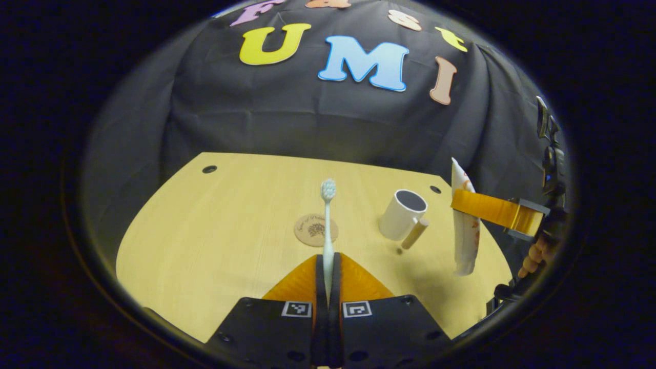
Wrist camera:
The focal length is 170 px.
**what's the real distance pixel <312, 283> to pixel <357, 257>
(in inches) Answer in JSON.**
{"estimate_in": 9.8}

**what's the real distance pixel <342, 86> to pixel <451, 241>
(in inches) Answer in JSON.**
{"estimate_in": 32.2}

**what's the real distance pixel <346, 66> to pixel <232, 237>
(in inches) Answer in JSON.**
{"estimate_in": 33.4}

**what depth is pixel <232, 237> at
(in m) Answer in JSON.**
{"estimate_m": 0.298}

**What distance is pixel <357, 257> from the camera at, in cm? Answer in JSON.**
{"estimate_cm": 31.1}

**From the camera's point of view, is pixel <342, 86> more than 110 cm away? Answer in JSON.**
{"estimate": false}

